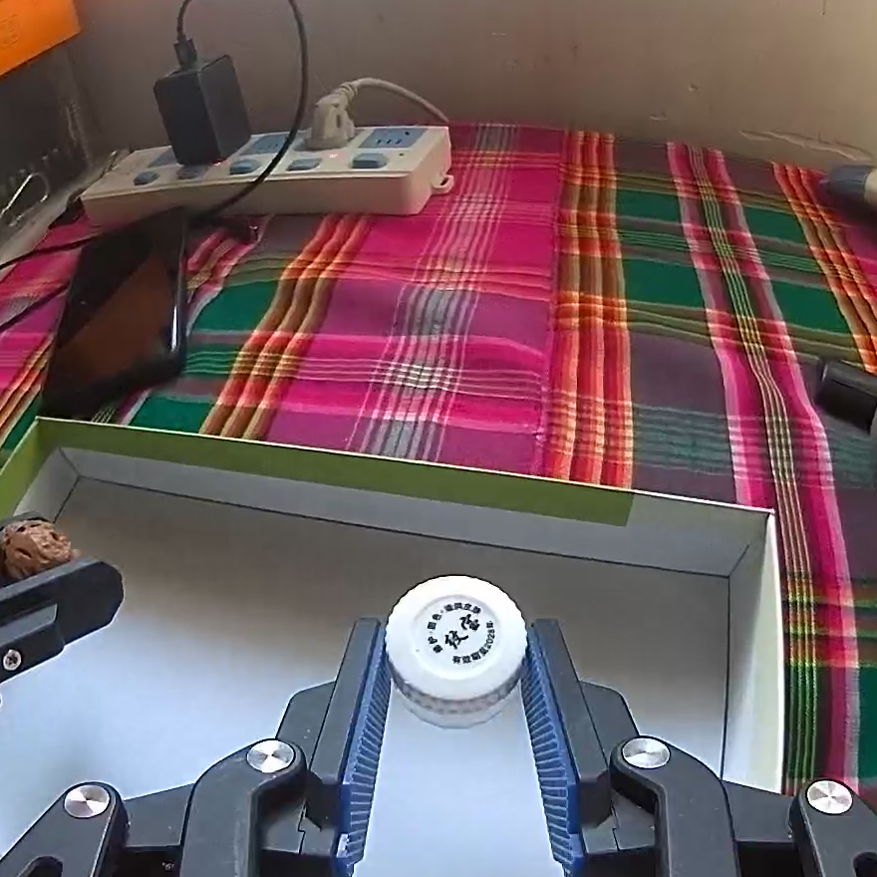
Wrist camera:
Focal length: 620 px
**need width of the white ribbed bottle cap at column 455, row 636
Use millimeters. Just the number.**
26

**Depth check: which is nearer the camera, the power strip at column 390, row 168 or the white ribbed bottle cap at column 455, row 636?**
white ribbed bottle cap

